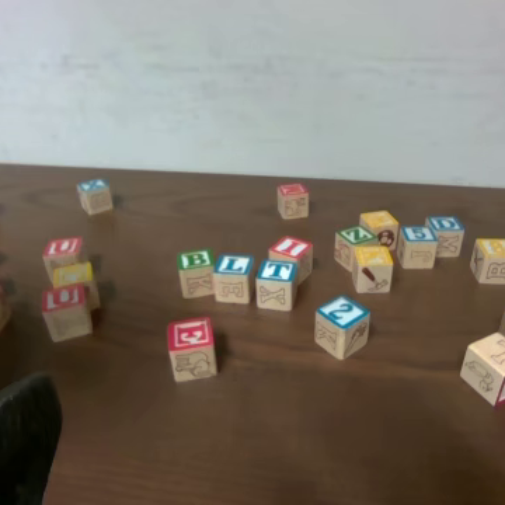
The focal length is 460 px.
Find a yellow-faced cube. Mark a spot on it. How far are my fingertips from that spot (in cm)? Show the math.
Where the fingertips would meet: at (283, 417), depth ≈ 9.5 cm
Yellow-faced cube: at (493, 261), depth ≈ 40.2 cm
Forward = object depth - fingertip depth = 40.2 - 9.5 = 30.7 cm
Right of the fingertips ≈ 18.5 cm
Down from the fingertips ≈ -2.5 cm
Distance = √(forward² + right² + down²) = √(30.7² + 18.5² + (-2.5)²) = 35.9 cm
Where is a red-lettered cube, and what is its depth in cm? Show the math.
Pixel: (66, 310)
Edges: (60, 287), (71, 336)
Size in pixels = √((71 - 60)² + (336 - 287)²) = 50 px
Real size ≈ 3.9 cm
Depth = focal length × real size / size in pixels = 460 × 3.9 / 50 = 35.9 cm
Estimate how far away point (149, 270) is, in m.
0.438
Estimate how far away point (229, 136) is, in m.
0.613
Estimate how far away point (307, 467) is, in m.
0.261
